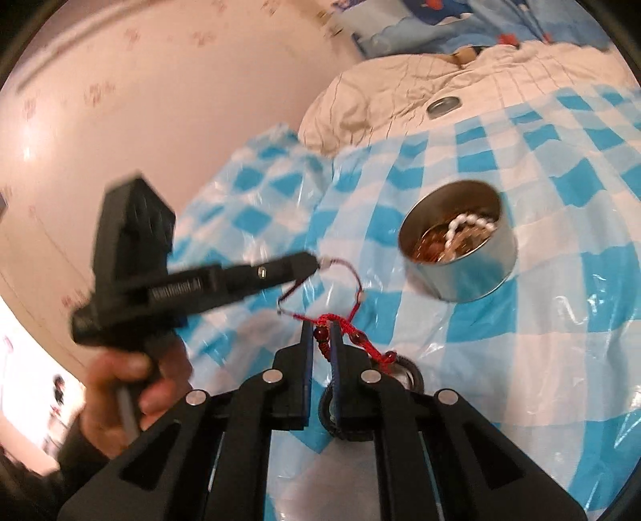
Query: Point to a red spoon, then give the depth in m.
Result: This photo doesn't show any red spoon.
Query: Is pixel (141, 142) nearer the camera than the round metal tin is? Return a boolean.
Result: False
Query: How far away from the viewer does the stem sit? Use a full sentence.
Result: I can't find the stem in this picture.
